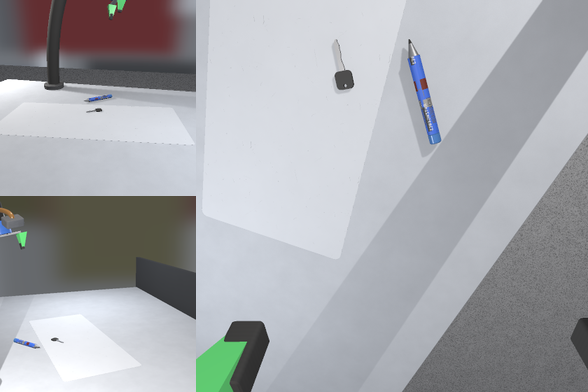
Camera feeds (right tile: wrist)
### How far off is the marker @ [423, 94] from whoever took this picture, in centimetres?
It's about 34.8cm away.

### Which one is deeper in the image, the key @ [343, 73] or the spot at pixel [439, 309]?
I think the spot at pixel [439, 309].

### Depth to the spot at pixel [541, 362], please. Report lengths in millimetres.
It's 1575mm away.

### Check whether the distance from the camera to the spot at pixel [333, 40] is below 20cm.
no

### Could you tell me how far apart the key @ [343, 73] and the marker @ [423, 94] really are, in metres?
Close to 0.099m.

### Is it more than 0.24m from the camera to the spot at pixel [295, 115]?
yes

